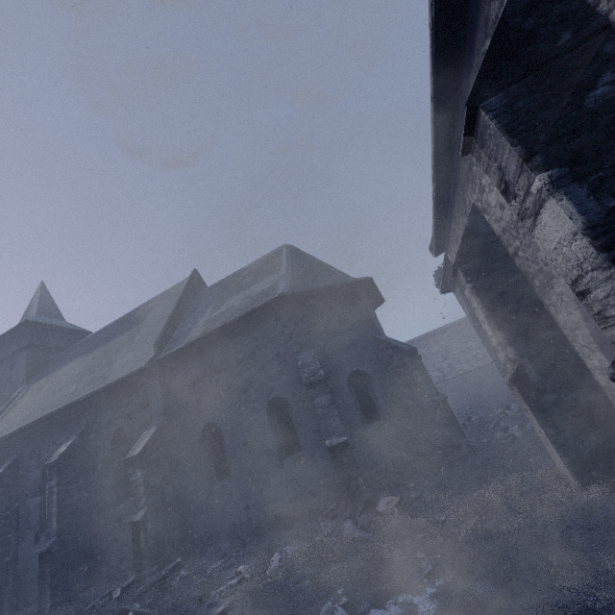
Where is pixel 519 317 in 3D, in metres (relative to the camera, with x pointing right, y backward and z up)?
(4.15, -6.02, -0.20)

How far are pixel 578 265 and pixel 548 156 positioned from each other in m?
0.92

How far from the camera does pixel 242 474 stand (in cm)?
1045

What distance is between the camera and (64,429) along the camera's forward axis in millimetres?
13594

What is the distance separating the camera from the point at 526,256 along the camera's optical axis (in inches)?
223

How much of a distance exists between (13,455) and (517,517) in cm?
1990

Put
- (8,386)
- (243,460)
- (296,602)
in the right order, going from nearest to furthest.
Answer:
(296,602) → (243,460) → (8,386)

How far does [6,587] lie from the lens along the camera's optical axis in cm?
1209

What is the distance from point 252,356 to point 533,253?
351 inches

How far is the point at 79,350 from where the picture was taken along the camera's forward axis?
1950 cm

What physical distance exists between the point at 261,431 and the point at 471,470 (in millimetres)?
6382

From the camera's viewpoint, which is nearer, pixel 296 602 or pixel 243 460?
pixel 296 602

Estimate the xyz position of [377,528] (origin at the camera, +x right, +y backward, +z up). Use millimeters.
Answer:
(1476, -6516, -4693)

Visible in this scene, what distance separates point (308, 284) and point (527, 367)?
789 centimetres

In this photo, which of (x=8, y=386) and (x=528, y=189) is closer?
(x=528, y=189)

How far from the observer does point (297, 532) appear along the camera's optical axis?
27.6 ft

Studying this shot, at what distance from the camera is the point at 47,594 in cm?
1005

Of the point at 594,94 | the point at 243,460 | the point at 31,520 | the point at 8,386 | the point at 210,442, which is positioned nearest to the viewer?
the point at 594,94

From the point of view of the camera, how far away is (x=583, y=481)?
5.15m

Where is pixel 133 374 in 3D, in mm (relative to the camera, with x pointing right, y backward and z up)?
(-7010, -12359, -2684)

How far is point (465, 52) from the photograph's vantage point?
4.53 m

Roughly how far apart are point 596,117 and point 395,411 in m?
9.71

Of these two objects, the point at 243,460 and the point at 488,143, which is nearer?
the point at 488,143
